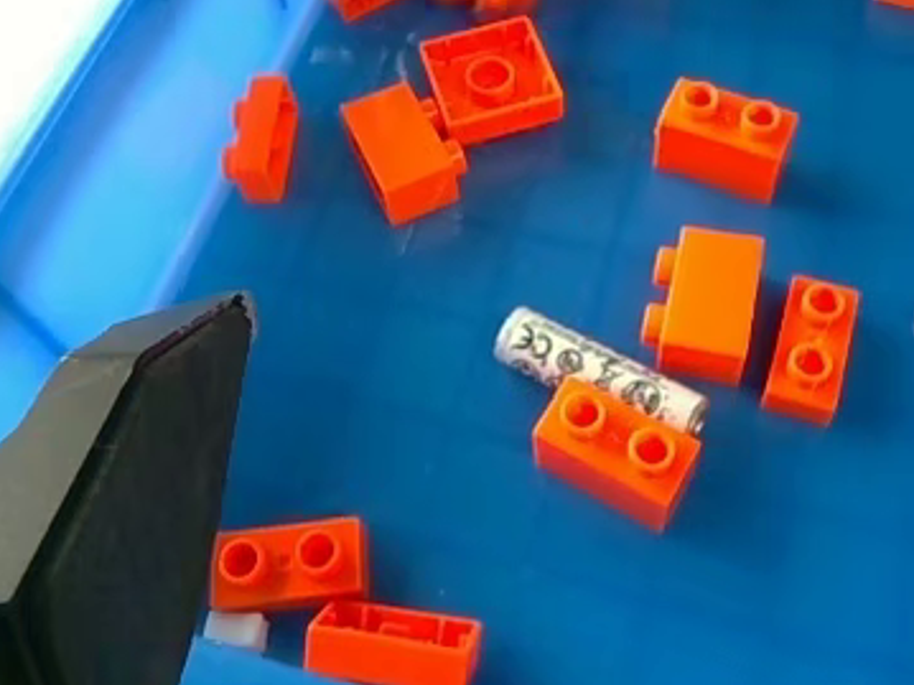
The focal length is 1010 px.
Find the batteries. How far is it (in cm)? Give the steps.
Position in the image: (602, 378)
Edge pixels: (499, 329), (700, 417)
Span in the image = √((700 - 499)² + (417 - 329)²) = 219 px
Actual span ≈ 4.6 cm
Distance from the camera = focal length · actual span / span in the image = 1010 · 4.6 / 219 = 21.2 cm
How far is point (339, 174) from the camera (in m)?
0.252
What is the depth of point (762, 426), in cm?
21.2
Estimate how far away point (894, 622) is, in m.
0.191
